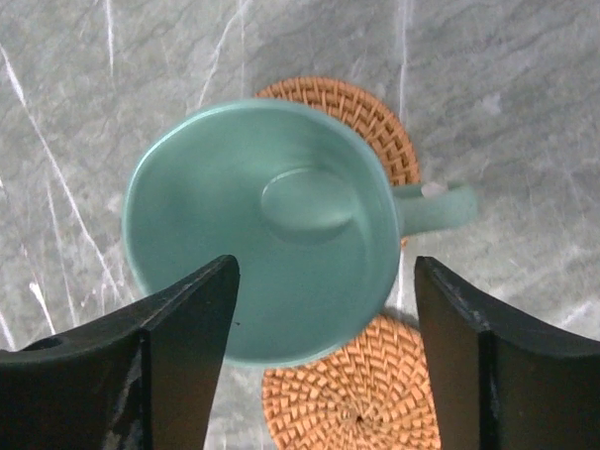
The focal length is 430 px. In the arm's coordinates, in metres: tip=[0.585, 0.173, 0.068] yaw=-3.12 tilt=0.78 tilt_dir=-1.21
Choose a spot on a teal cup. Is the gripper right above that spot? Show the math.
Teal cup: at (251, 222)
Going straight down, the gripper lands at: (348, 247)
Gap right in the image ~ -0.045 m
Gap up in the image ~ 0.007 m
Image right, in the arm's axes = (cos(yaw), sin(yaw)) = (cos(-3.12), sin(-3.12)) = (-1.000, -0.022)
Image up, in the arm's axes = (-sin(yaw), cos(yaw)) = (0.022, -1.000)
Move = gap right * image right + gap up * image up = -0.045 * (-1.000, -0.022) + 0.007 * (0.022, -1.000) = (0.045, -0.006) m
Target = tip + move = (0.585, 0.173) + (0.045, -0.006) = (0.630, 0.167) m
Length of the move = sqrt(0.045**2 + (-0.006)**2) = 0.045 m
Lined up (within 0.02 m)? 0.045 >= 0.02, so no
